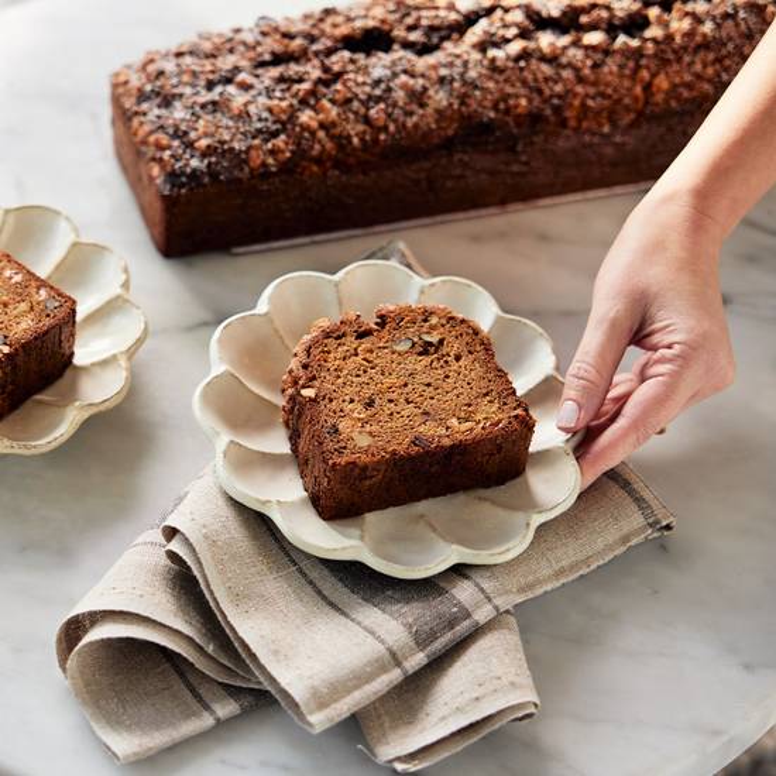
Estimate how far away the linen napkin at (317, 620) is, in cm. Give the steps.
Edge pixels: (59, 667), (672, 520)
True span ~ 24.3 cm
Apparent span = sqrt((672 - 59)**2 + (667 - 520)**2) = 630 px
Focal length ~ 1840 px
Distance = focal length * true span / apparent span = 1840 * 24.3 / 630 = 71.0 cm
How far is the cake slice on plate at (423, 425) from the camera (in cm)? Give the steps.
Edge pixels: (292, 455), (526, 404)
True span ~ 9.6 cm
Apparent span = sqrt((526 - 292)**2 + (455 - 404)**2) = 239 px
Distance = focal length * true span / apparent span = 1840 * 9.6 / 239 = 73.9 cm
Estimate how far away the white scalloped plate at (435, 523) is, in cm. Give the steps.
Edge pixels: (195, 412), (557, 412)
True span ~ 14.9 cm
Apparent span = 557 - 195 = 362 px
Distance = focal length * true span / apparent span = 1840 * 14.9 / 362 = 75.7 cm
